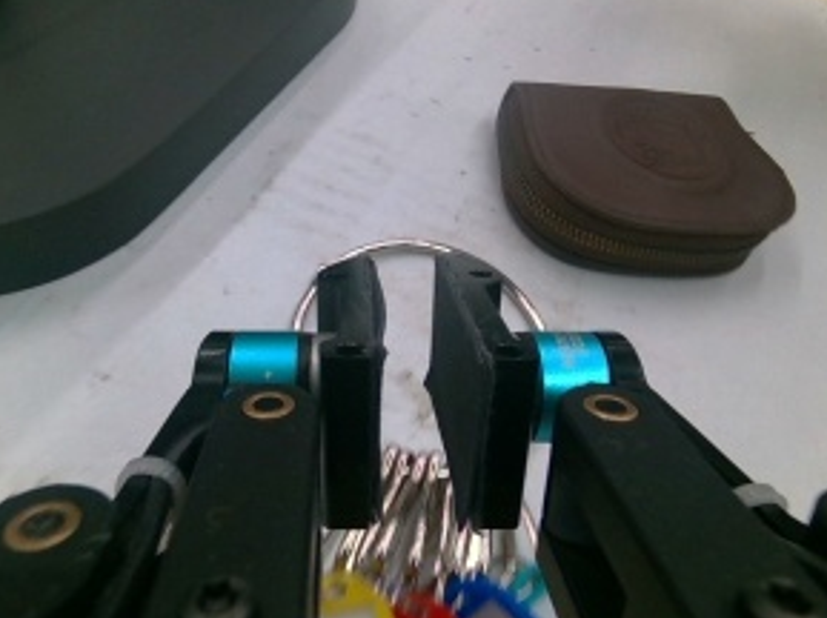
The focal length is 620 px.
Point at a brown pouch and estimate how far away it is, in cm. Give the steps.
Location: (645, 187)
Edges: (501, 172), (792, 191)
Size in pixels = √((792 − 501)² + (191 − 172)²) = 292 px
Physical size ≈ 11.1 cm
Distance = focal length × physical size / size in pixels = 620 × 11.1 / 292 = 23.6 cm
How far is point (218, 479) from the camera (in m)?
0.058
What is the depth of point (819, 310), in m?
0.241
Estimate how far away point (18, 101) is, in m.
0.237
